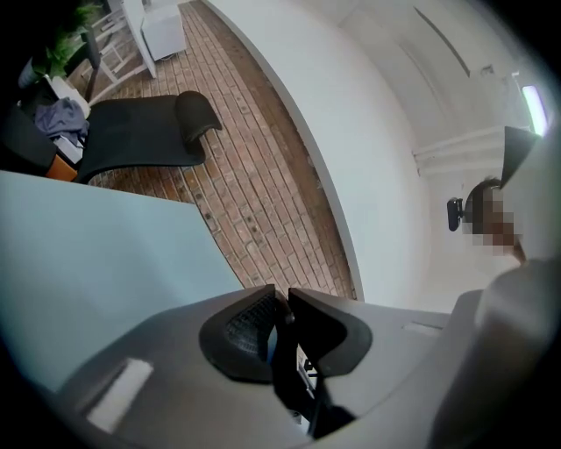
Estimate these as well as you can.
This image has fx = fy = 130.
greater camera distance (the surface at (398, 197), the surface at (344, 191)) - the surface at (398, 197)
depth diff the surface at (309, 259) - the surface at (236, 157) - 17.7 centimeters
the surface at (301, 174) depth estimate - 75.7 centimeters
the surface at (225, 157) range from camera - 62.0 centimeters
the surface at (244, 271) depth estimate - 69.0 centimeters
